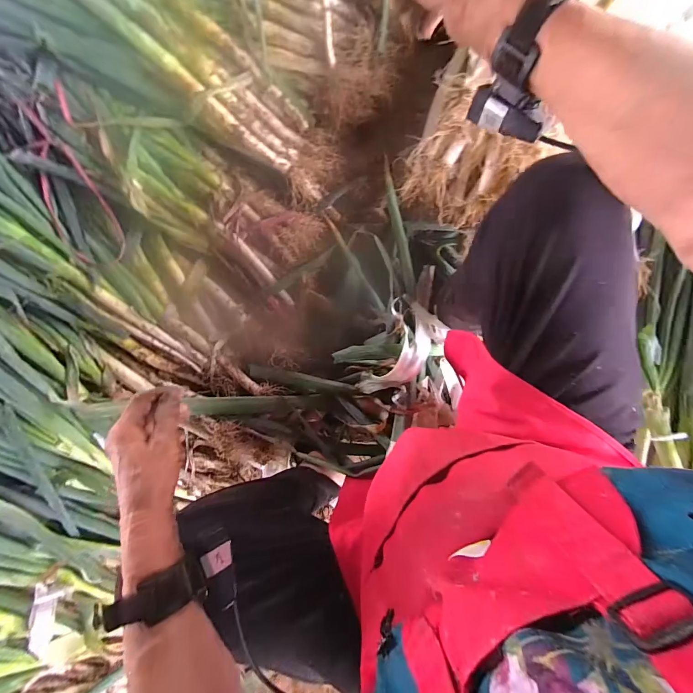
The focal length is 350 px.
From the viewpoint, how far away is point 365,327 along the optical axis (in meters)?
0.771

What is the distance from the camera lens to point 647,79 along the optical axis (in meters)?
0.205

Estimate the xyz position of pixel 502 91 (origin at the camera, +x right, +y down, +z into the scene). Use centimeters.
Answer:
(13.7, -22.4, 31.0)

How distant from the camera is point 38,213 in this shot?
0.739 meters

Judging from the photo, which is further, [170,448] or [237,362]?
[237,362]

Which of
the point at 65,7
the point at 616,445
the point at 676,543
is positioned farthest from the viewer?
the point at 65,7

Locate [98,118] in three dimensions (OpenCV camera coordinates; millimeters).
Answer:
(-514, -474, 731)

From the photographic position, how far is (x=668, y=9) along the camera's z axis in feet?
1.762

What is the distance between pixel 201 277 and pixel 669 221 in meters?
0.765

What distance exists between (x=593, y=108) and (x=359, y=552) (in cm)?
45.1

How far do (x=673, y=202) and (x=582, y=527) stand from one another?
21.7 centimetres

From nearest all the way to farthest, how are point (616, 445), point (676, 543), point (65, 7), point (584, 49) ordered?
point (676, 543), point (584, 49), point (616, 445), point (65, 7)

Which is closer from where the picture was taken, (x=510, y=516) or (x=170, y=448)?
(x=510, y=516)

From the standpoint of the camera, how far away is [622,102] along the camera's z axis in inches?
8.71

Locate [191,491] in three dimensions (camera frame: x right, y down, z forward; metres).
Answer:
(-0.329, 0.307, 0.744)

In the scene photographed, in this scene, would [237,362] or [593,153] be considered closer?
[593,153]

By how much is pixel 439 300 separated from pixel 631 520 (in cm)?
52.7

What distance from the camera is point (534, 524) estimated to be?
0.249 m

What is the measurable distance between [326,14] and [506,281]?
704mm

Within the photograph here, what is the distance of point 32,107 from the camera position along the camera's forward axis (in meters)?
0.734

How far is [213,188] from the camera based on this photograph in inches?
29.24

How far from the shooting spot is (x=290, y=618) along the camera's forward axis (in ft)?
1.276

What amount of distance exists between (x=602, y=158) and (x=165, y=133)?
806 millimetres
